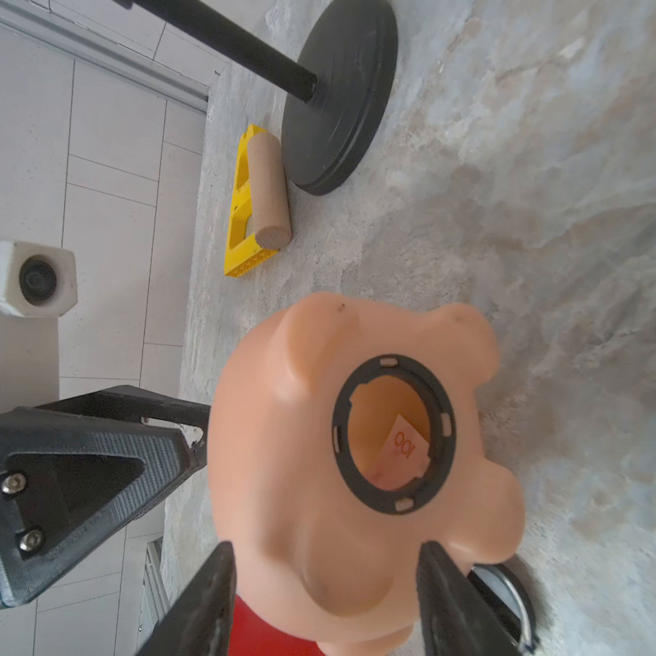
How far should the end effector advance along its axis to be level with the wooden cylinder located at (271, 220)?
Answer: Around 24.4 centimeters to go.
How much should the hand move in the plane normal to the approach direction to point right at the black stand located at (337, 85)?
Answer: It's 0.5 centimeters to the right and 12.3 centimeters up in the gripper's frame.
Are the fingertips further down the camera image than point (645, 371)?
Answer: Yes.
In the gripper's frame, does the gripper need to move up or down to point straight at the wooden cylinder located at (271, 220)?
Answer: The gripper should go up.
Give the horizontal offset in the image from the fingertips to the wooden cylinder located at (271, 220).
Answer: Approximately 4.6 centimeters to the left.
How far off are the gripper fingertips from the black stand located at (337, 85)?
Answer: Approximately 25.4 centimeters.
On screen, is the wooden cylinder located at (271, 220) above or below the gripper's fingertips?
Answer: The wooden cylinder located at (271, 220) appears above the gripper's fingertips in the image.
